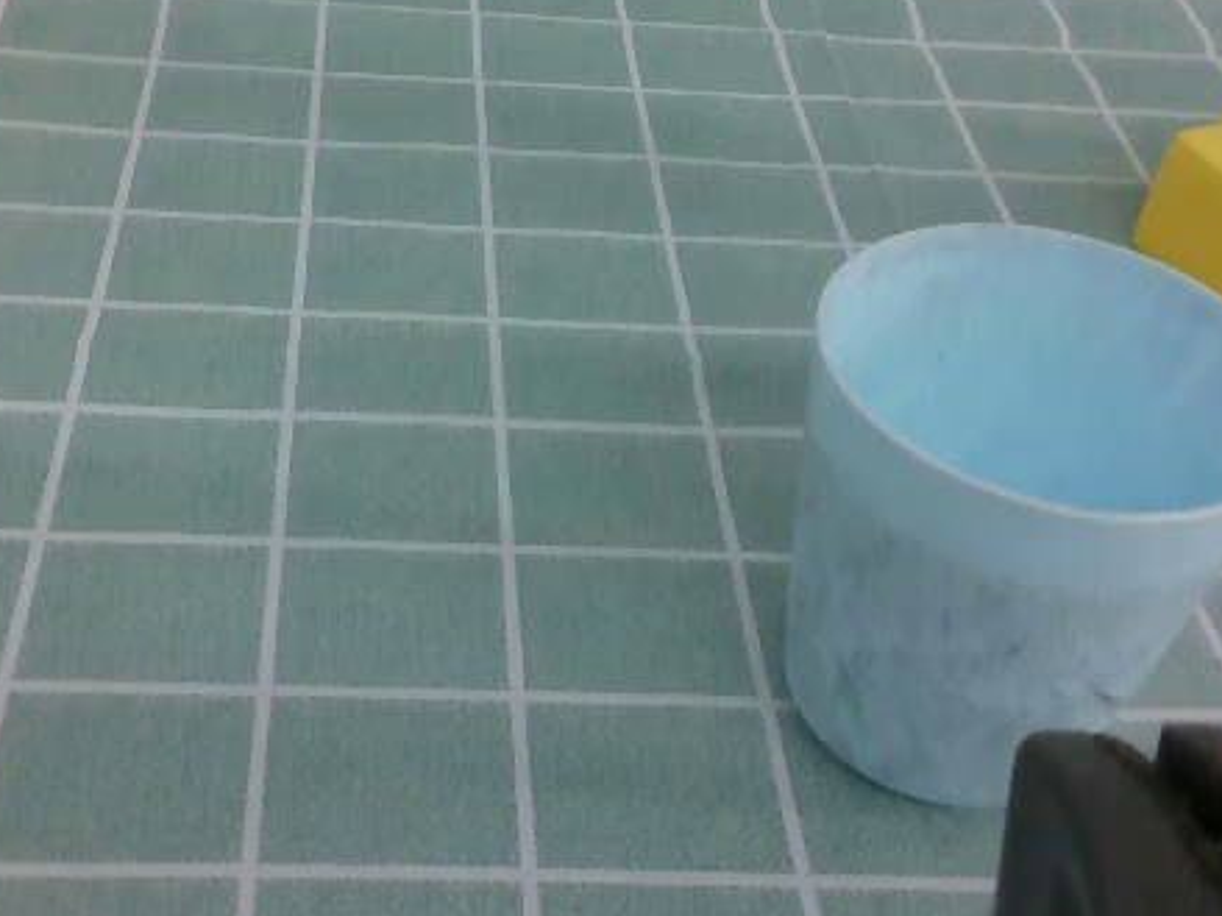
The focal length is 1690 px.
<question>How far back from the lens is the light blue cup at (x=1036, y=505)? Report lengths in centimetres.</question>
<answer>25.2 cm</answer>
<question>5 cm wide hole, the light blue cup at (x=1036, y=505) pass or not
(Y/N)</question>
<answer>N</answer>
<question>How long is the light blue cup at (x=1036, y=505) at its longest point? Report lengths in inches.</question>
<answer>4.1 in</answer>
